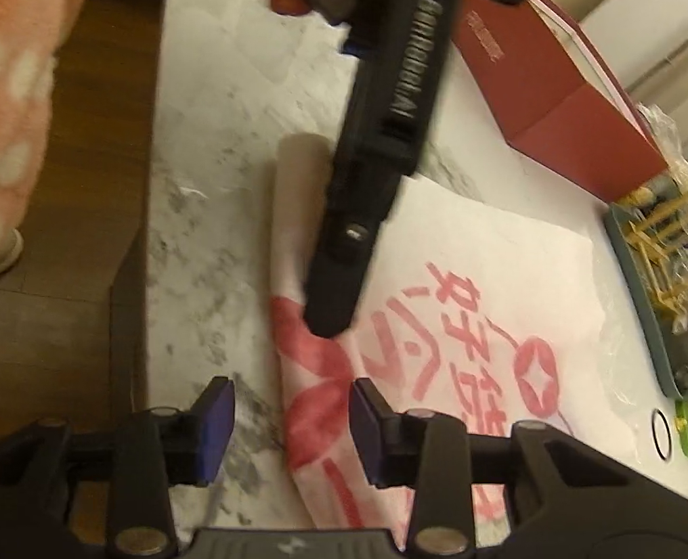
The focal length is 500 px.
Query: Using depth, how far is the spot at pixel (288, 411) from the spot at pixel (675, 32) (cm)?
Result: 225.5 centimetres.
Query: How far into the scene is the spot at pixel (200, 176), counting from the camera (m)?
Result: 0.223 metres.
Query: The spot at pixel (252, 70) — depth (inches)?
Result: 11.1 inches.
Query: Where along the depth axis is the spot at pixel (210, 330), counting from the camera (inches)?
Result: 7.6 inches.
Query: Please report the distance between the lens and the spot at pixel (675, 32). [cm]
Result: 157.8 centimetres.
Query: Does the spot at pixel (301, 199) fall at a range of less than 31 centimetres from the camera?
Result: Yes.
